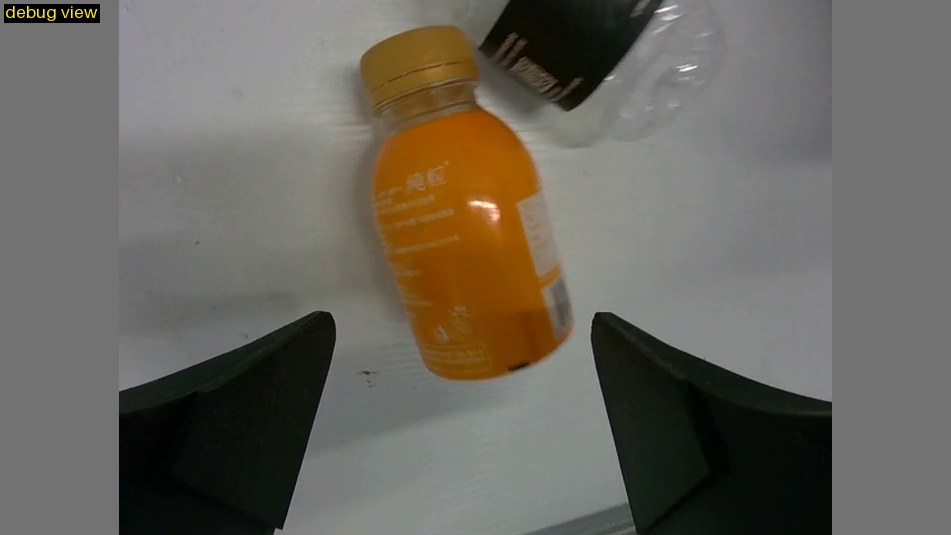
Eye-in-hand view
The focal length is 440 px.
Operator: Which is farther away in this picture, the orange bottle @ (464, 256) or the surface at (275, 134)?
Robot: the surface at (275, 134)
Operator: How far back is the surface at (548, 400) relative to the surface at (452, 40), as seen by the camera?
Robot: 9.1 cm
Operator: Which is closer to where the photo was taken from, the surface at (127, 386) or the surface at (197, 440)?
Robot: the surface at (197, 440)
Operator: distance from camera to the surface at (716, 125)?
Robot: 22.7 cm
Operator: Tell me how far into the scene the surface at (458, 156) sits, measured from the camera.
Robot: 14.1 cm
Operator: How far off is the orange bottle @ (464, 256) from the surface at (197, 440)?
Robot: 8.8 cm
